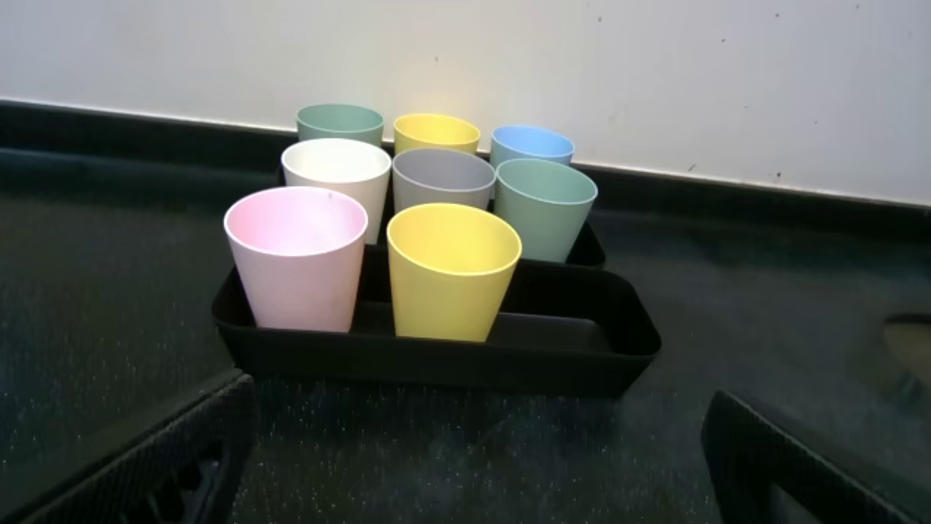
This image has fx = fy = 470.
A pointer held at the pink cup near 296,226 should indicate the yellow cup near 454,253. Which way in the image does it aim horizontally, left or right?
[1] right [2] left
=> [1]
To pass between the pink cup near 296,226 and the green cup near 528,176 without going around either, which side of the green cup near 528,176 should the fingers skim past, left or right?
[1] right [2] left
=> [2]
